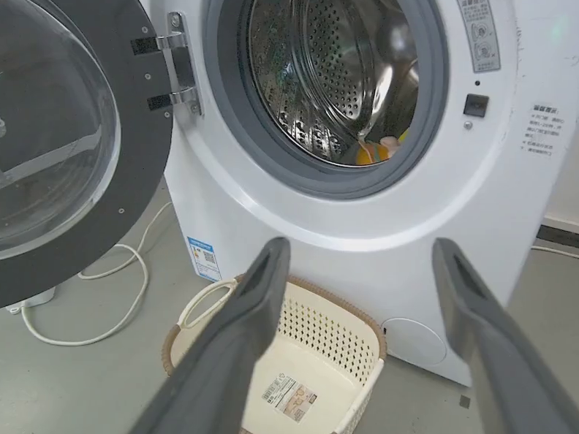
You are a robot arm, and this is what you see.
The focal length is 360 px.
What depth does the camera see pixel (66, 315) at (cm)? Just the number. -> 84
What's the camera's distance to pixel (430, 59) (cm)? Just the number. -> 36
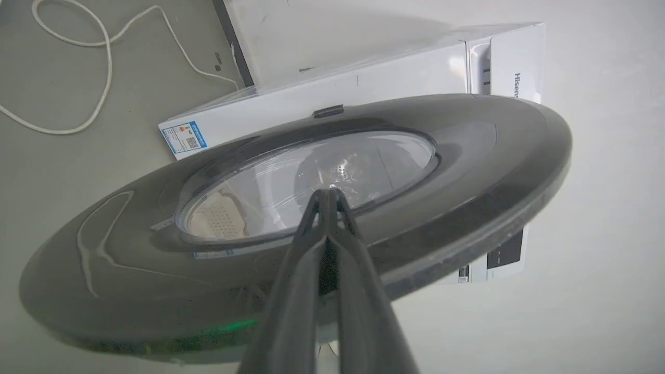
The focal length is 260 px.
What depth does the camera see pixel (123, 18) at (cm)? Just the number. -> 58
What's the camera's distance to pixel (150, 111) (cm)? Just the number. -> 63
